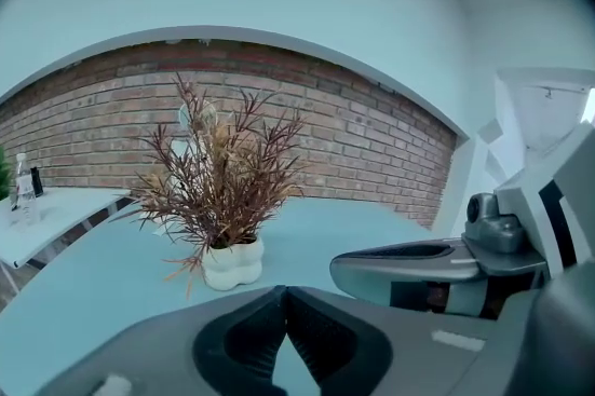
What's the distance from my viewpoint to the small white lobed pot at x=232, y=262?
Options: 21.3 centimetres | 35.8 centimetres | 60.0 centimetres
21.3 centimetres
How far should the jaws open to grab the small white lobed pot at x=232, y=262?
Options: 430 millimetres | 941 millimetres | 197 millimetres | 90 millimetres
90 millimetres
